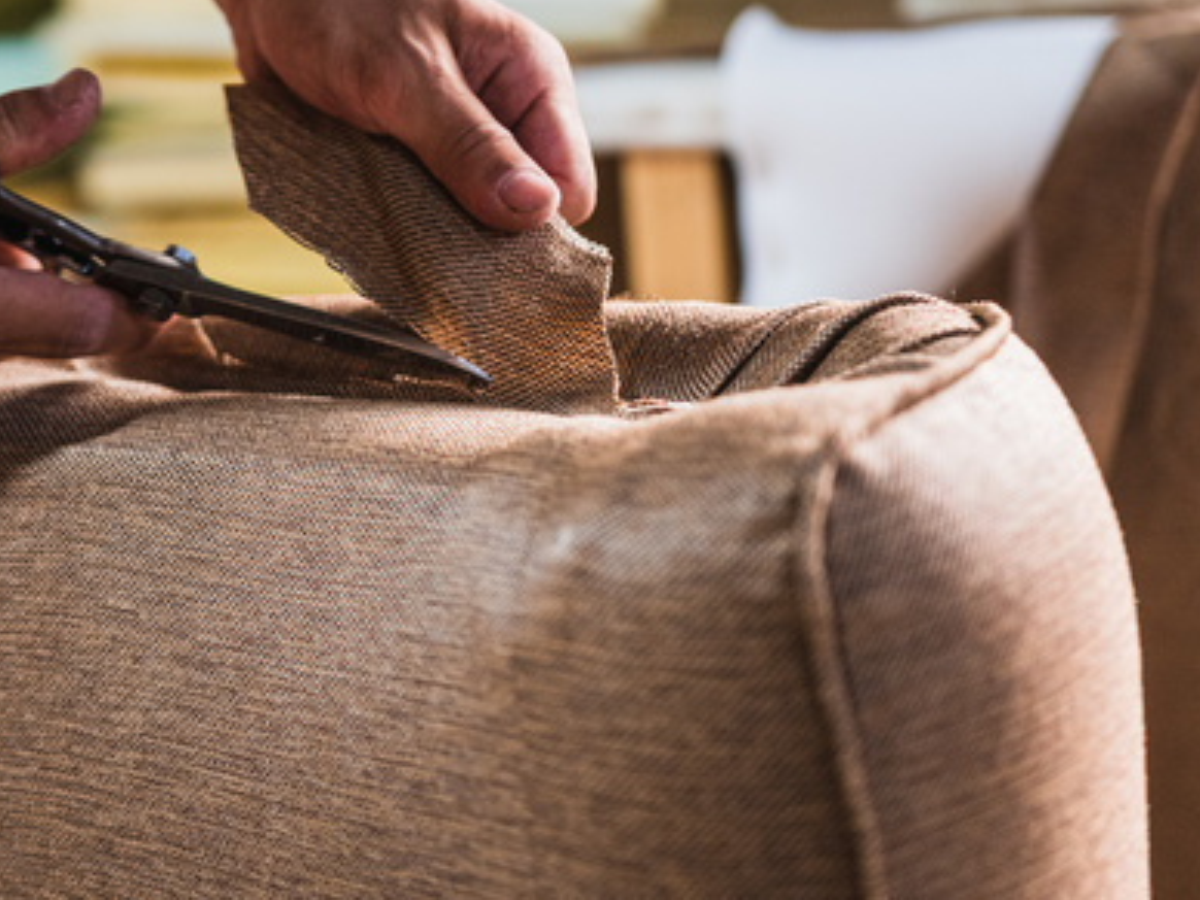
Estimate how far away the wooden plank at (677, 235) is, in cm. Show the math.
Edges: (677, 149), (677, 299)
True size ≈ 12.4 cm
Size in the image = 299 - 149 = 150 px
Focal length ≈ 1580 px
Depth = focal length * true size / size in the image = 1580 * 12.4 / 150 = 130.6 cm
